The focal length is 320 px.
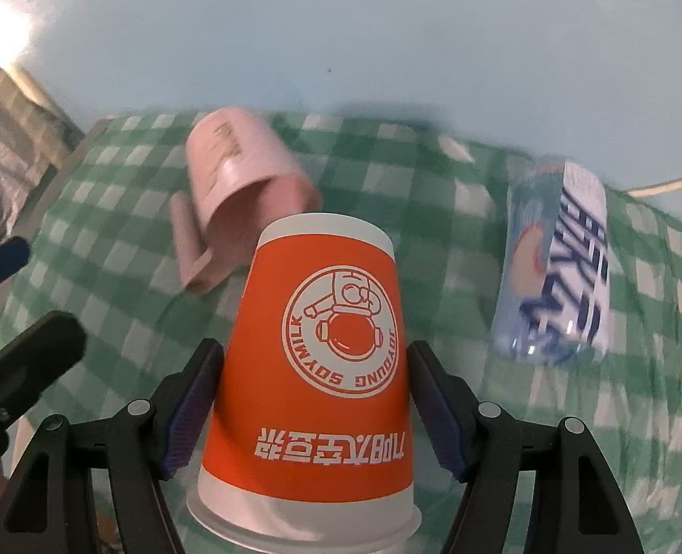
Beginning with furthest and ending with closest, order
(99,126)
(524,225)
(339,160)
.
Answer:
1. (99,126)
2. (339,160)
3. (524,225)

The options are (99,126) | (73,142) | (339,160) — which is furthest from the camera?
(73,142)

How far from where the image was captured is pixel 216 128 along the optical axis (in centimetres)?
17.9

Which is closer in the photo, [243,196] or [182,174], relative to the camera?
[243,196]

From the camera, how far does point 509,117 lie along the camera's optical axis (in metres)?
0.205

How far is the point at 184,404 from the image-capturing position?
0.252 ft

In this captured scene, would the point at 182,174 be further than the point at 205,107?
No

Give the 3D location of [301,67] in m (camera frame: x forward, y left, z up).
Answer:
(0.229, 0.030, 0.179)

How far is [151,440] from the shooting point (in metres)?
0.064

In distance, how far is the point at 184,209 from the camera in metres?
0.226

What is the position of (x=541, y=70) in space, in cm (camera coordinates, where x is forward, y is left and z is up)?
(15.6, -14.5, 14.1)

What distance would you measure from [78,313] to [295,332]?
0.848ft

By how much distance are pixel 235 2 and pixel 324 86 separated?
0.110 metres

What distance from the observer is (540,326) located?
117mm

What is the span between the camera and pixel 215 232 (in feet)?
0.570

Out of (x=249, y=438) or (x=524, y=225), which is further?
(x=524, y=225)

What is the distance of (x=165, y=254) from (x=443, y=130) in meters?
0.255

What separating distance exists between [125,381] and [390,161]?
266 mm

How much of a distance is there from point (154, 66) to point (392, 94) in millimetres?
264

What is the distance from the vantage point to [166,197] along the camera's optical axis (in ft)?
0.840

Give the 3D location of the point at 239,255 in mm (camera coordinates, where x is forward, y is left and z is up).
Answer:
(199, 66, 14)

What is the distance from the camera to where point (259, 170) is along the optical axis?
6.12 inches

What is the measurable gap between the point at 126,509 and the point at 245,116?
21.8cm
